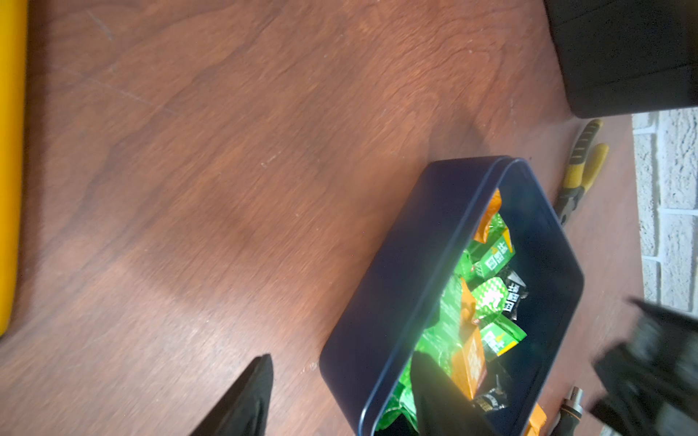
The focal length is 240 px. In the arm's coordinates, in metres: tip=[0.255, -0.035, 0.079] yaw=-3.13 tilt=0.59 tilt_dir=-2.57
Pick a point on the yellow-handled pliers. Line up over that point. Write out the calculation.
Yellow-handled pliers: at (582, 171)
Going straight down, the gripper lands at: (292, 291)
Gap right in the picture ~ 0.383 m
Gap up in the picture ~ 0.072 m
Picture right, in the arm's axes = (cos(yaw), sin(yaw)) = (cos(-3.13), sin(-3.13)) = (-1.000, -0.012)
Picture up, in the arm's axes = (-sin(yaw), cos(yaw)) = (0.012, -1.000)
Move = gap right * picture right + gap up * picture up = 0.383 * (-1.000, -0.012) + 0.072 * (0.012, -1.000) = (-0.382, -0.077) m
Target = tip + move = (0.255, -0.035) + (-0.382, -0.077) = (-0.127, -0.112) m
Distance to move = sqrt((-0.382)**2 + (-0.077)**2) = 0.390 m
Already lined up (within 0.02 m)? 0.390 >= 0.02, so no
